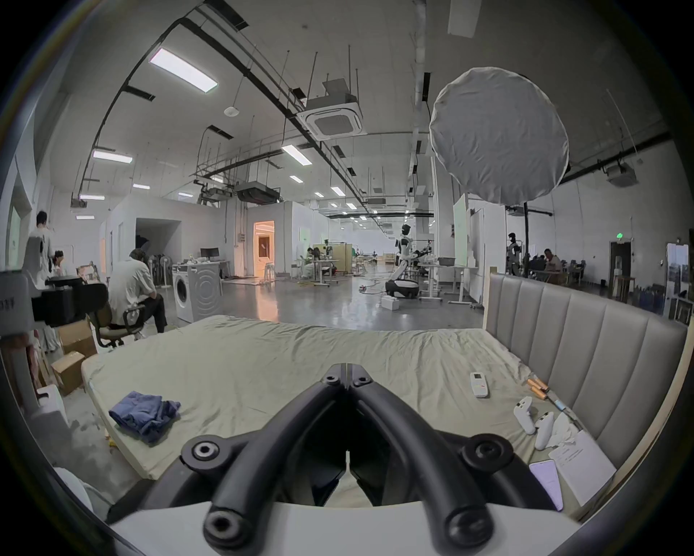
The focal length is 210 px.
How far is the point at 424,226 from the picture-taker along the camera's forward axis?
7540 millimetres

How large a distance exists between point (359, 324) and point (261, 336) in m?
1.818

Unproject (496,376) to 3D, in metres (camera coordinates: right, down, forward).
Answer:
(0.564, 0.372, 0.582)

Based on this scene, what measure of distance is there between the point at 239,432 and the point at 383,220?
815.5 centimetres

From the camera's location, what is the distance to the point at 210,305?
8.535 ft

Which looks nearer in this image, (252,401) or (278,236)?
(252,401)

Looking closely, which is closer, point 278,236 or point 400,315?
point 400,315

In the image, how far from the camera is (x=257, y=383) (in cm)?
63.1

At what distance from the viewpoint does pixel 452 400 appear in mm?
521

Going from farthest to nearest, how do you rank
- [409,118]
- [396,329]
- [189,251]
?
[189,251]
[409,118]
[396,329]

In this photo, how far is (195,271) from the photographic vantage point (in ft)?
7.648

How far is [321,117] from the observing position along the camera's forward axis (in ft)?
9.025

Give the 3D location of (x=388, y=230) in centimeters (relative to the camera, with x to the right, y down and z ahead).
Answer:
(163.9, -188.5, 785.9)

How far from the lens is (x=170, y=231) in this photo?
573.9 centimetres

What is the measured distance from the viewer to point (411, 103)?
4.141 m

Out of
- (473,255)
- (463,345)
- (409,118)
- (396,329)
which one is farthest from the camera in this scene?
(409,118)

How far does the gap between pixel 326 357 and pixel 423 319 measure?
233.0 cm

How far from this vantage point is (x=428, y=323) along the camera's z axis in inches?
104.66

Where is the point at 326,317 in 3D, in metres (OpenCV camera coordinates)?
(-0.319, 0.603, 3.111)

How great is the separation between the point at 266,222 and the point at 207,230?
249.0 cm

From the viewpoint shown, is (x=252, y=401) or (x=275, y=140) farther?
(x=275, y=140)

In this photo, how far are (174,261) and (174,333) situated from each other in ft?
23.766

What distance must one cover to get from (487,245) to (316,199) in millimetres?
7003
